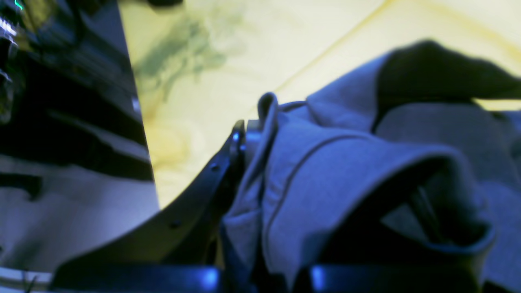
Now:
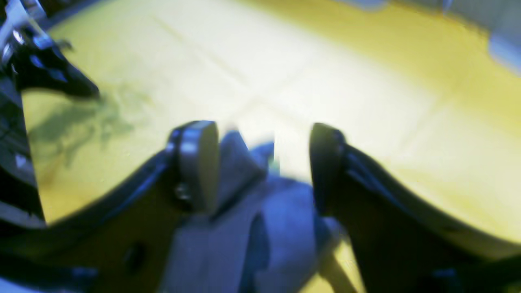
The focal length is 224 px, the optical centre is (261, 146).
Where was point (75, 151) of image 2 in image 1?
[171, 85]
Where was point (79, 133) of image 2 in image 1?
[174, 66]
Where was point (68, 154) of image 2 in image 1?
[166, 87]
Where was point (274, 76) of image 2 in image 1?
out of view
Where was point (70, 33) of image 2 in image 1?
out of view
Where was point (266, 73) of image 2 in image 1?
out of view
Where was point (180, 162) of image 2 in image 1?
on the gripper
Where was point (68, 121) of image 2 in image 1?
[165, 55]
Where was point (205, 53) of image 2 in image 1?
out of view
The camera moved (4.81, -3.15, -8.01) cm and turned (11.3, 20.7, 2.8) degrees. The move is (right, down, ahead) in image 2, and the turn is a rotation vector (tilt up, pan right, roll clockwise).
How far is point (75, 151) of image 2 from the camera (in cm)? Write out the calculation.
Same point in image 1: (171, 85)
Lens distortion: small
With the camera's turn undone = (171, 85) rotated by (-11.3, -20.7, -2.8) degrees = (59, 129)
Disparity in y = 129 - 151 = -22 px
Pixels from centre = 129 - 146 = -17 px
Depth = (focal length · move down - pixels from centre · move ahead) / disparity = (224 · (-3.15) - (-17) · (-8.01)) / (-22) = (-705.6 - 136.17) / (-22) = -841.77 / (-22) = 38.3 cm
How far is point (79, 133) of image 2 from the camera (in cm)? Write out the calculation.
Same point in image 1: (174, 66)
Lens distortion: small
With the camera's turn undone = (174, 66) rotated by (-11.3, -20.7, -2.8) degrees = (65, 108)
Disparity in y = 108 - 133 = -25 px
Pixels from centre = 108 - 146 = -38 px
Depth = (focal length · move down - pixels from centre · move ahead) / disparity = (224 · (-3.15) - (-38) · (-8.01)) / (-25) = (-705.6 - 304.38) / (-25) = -1009.98 / (-25) = 40.4 cm
